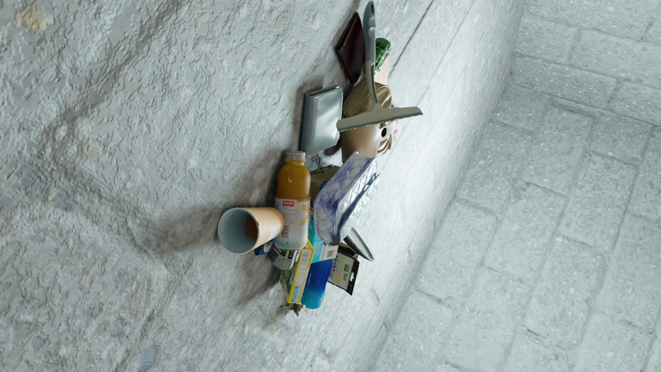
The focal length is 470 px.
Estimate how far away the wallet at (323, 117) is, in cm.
95.1
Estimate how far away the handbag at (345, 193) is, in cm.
103.1
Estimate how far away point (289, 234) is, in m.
0.96
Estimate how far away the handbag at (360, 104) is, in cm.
109.7
